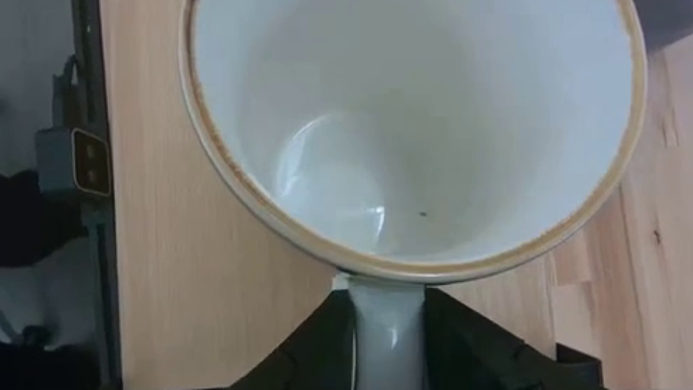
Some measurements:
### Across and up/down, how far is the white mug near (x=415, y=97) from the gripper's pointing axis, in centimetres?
1.2 cm to the right, 4.4 cm up

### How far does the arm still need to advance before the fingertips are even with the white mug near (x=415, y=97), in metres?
about 0.043 m

